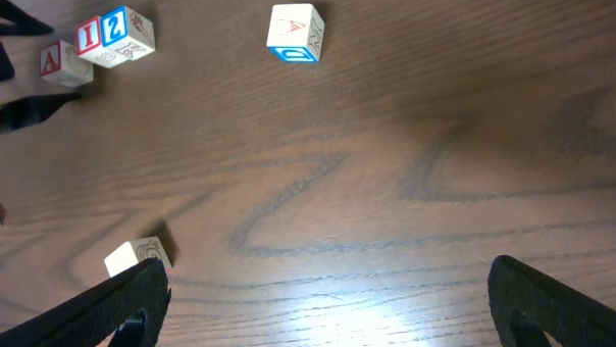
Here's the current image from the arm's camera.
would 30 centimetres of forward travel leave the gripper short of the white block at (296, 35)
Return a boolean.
false

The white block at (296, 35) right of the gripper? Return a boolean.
false

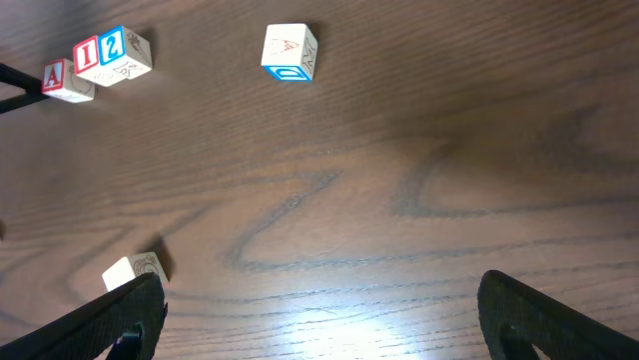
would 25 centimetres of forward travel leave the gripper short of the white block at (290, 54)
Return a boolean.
false

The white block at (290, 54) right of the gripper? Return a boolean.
false

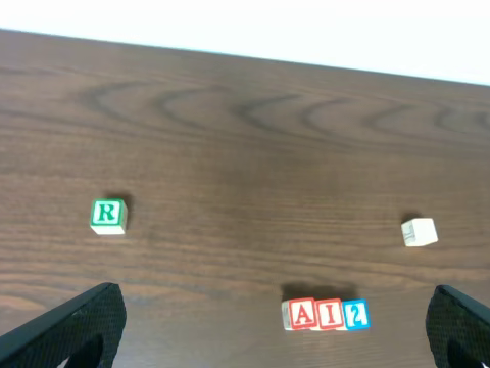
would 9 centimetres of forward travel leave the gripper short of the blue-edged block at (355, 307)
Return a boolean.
true

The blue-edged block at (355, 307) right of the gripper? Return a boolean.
true

